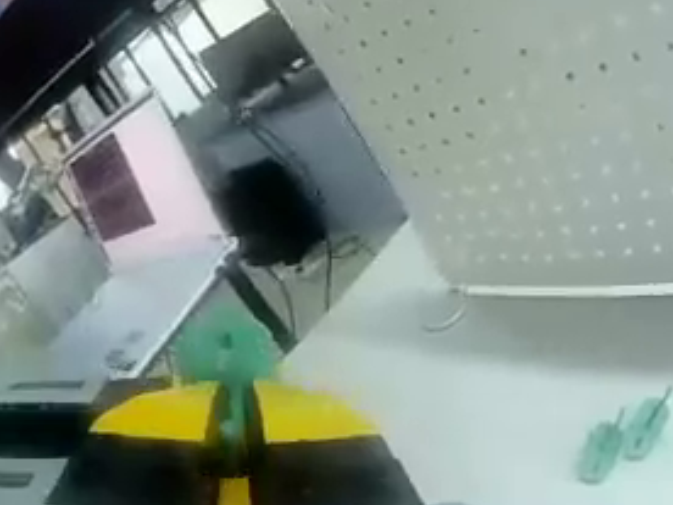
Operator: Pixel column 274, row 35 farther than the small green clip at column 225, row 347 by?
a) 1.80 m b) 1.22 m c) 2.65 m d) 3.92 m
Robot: c
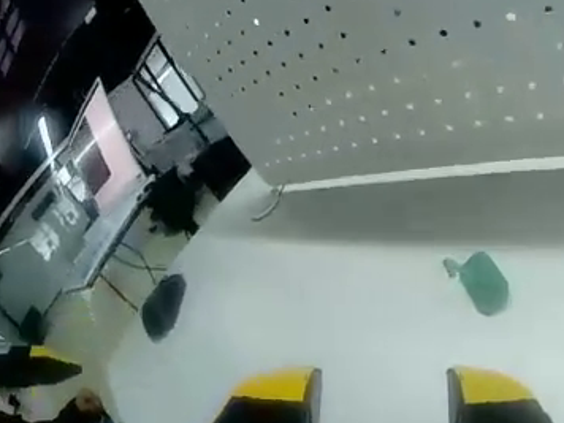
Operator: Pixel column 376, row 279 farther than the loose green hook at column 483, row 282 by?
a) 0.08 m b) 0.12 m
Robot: a
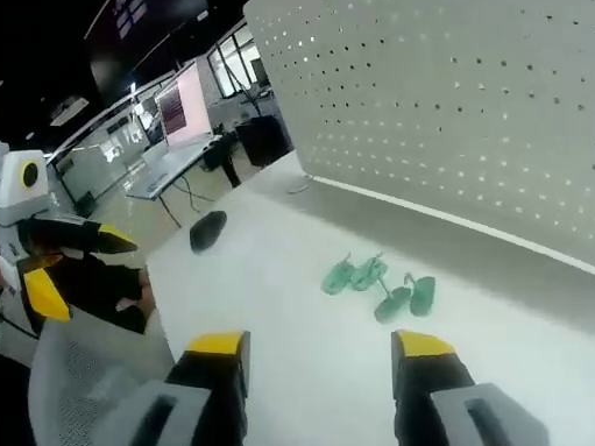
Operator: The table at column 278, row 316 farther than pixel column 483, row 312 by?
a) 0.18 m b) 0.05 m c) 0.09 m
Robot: c
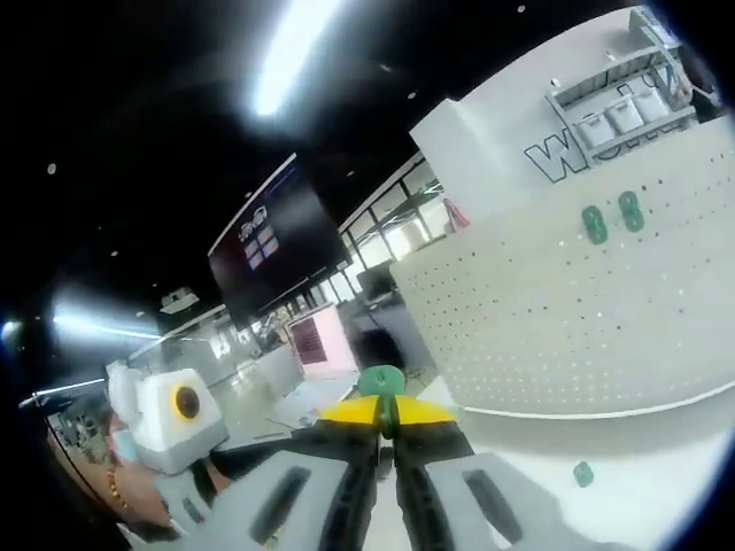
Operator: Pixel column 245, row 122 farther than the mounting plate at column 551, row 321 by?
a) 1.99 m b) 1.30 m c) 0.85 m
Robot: b
